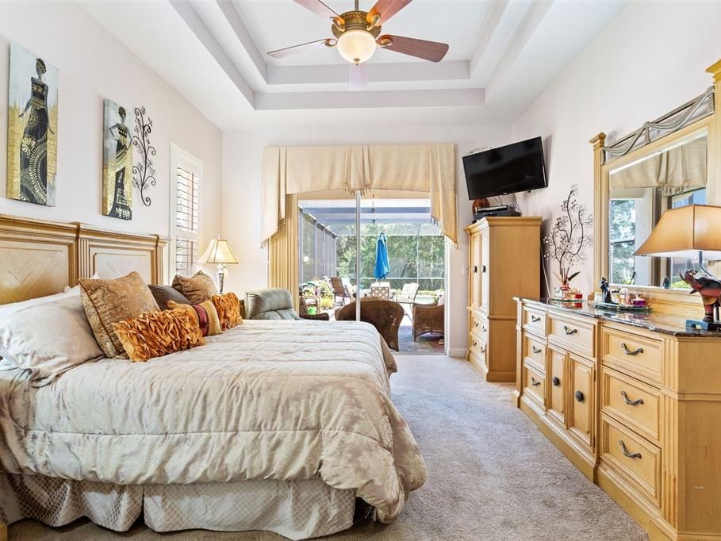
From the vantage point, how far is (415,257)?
5.60 meters

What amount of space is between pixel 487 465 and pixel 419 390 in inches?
56.2

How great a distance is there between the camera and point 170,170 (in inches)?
159

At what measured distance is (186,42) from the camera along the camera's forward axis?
326cm

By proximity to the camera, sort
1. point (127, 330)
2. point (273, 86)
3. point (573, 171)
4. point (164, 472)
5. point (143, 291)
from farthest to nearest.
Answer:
point (273, 86), point (573, 171), point (143, 291), point (127, 330), point (164, 472)

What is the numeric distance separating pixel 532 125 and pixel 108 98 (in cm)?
405

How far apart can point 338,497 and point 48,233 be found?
7.34 feet

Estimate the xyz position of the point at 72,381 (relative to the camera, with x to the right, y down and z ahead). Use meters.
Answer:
(-1.21, 0.47, 1.74)

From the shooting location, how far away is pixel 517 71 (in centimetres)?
382

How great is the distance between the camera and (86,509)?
70.9 inches

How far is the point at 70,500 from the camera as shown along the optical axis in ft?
5.85

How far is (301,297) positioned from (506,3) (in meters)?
3.83

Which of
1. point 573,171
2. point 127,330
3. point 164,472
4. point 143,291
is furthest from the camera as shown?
point 573,171

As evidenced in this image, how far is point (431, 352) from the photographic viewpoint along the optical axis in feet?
17.8

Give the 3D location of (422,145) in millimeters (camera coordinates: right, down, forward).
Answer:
(762, -1546, 5198)

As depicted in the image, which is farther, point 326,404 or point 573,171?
point 573,171

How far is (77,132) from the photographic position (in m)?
2.83

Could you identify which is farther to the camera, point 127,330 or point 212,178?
point 212,178

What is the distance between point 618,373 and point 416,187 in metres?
3.53

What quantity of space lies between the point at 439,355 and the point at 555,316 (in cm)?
270

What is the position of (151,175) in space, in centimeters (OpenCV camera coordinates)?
(-187, -84, 371)

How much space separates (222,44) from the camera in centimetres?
365

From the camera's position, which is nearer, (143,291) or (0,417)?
(0,417)
